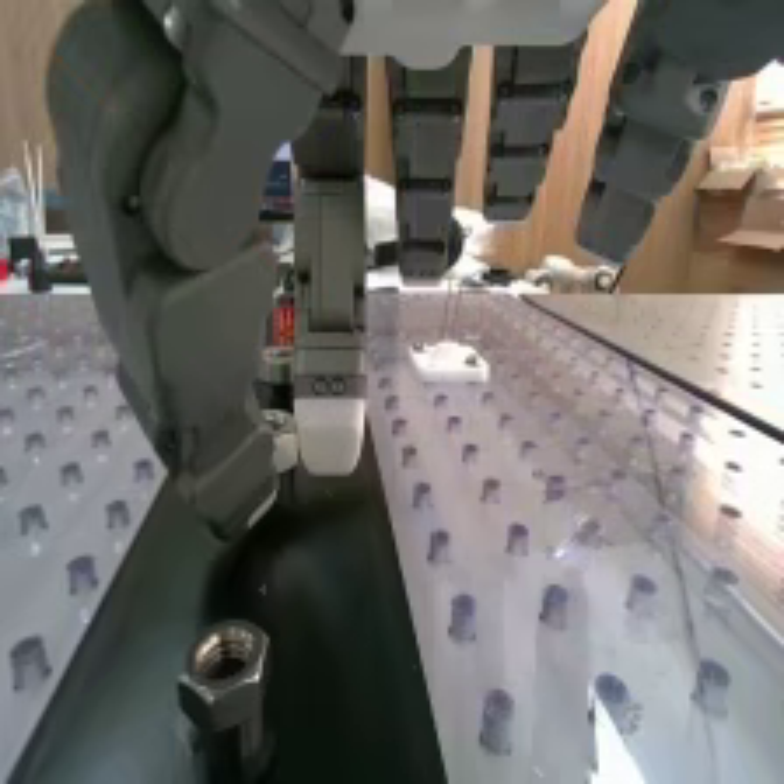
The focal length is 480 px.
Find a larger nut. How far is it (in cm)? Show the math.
Location: (222, 687)
Edges: (188, 672), (264, 680)
Span in the image = √((264 - 188)² + (680 - 672)²) = 76 px
Physical span ≈ 1.2 cm
Distance from the camera = focal length × physical span / span in the image = 480 × 1.2 / 76 = 7.6 cm
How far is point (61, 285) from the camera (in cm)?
85.9
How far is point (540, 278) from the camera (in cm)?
253.4
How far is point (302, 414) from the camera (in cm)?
14.1
